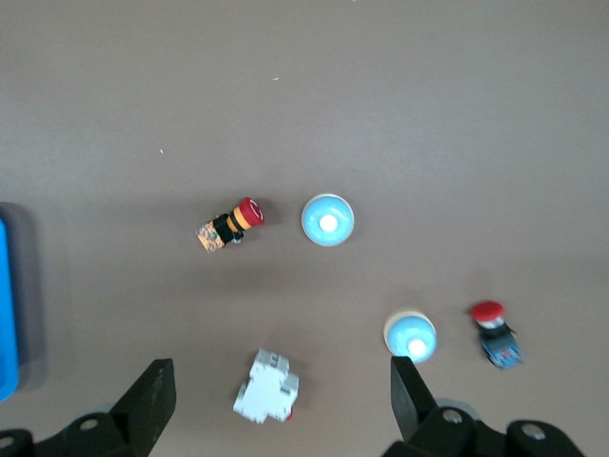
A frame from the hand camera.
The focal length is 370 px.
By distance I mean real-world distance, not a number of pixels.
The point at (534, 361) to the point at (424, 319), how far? ~6.4 inches
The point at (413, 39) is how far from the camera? ~16.7 inches
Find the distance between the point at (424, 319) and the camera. ~18.1 inches
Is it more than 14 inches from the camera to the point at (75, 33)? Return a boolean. True
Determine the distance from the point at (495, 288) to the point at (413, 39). ~12.6 inches
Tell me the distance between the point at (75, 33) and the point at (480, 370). ~26.0 inches
